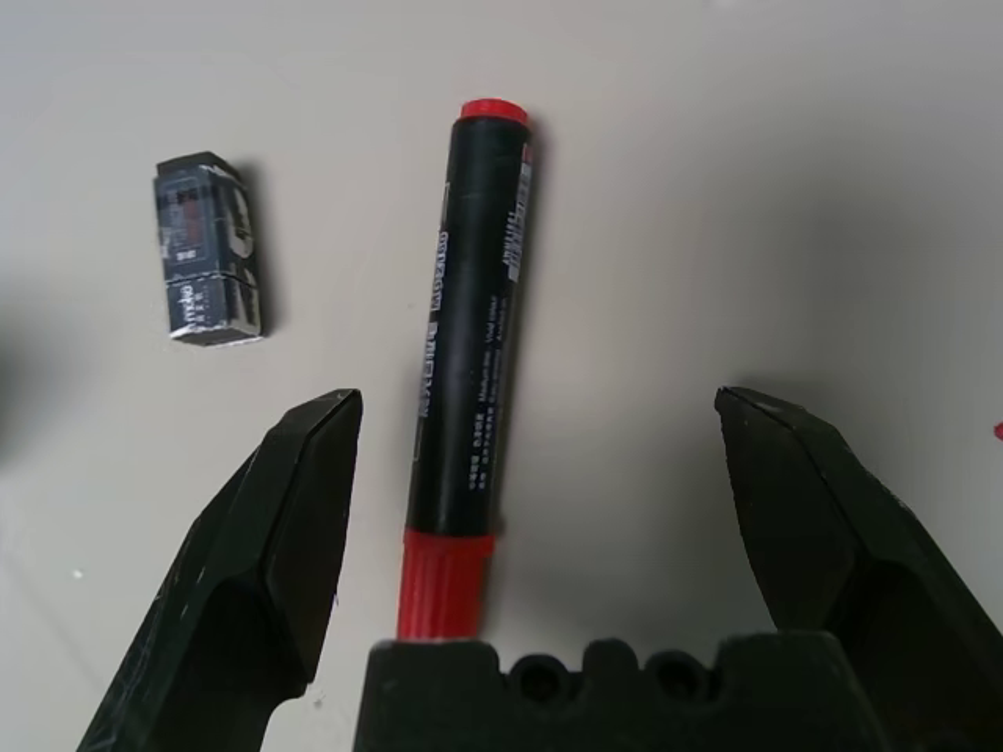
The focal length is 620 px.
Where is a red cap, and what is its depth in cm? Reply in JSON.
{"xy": [444, 564], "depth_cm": 12.5}
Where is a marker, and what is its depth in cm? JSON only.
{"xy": [481, 226], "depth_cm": 12.8}
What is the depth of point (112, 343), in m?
0.153
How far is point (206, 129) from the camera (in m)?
0.153
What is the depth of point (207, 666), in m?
0.069
